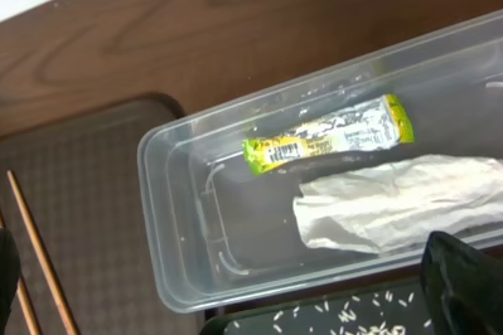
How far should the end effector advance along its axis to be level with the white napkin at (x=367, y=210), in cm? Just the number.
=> 19.0
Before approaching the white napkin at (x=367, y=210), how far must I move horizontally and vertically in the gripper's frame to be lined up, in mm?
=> right: 119, down: 130
